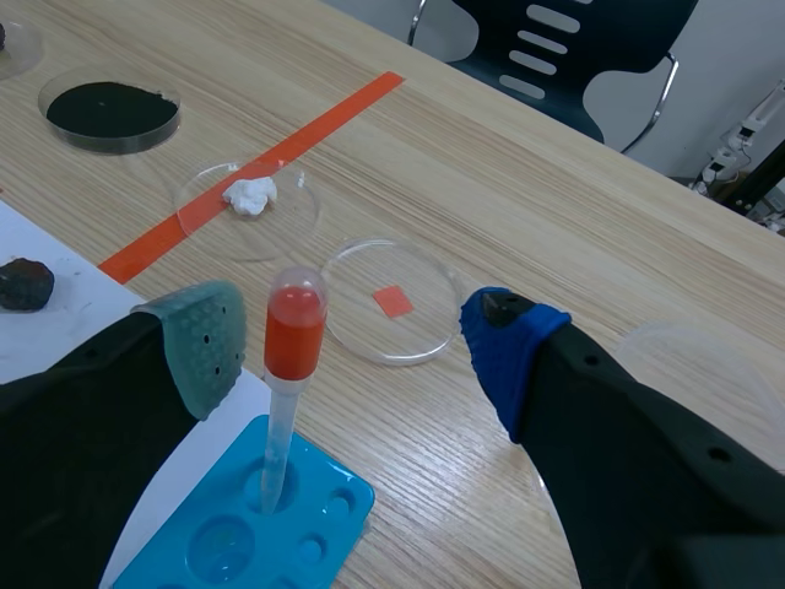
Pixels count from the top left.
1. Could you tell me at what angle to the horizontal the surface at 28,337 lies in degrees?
0 degrees
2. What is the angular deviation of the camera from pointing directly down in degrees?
38 degrees
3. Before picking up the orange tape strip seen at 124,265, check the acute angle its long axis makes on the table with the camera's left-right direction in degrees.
59 degrees
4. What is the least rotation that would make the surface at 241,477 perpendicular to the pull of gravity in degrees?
6 degrees
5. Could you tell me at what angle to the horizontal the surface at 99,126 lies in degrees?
3 degrees
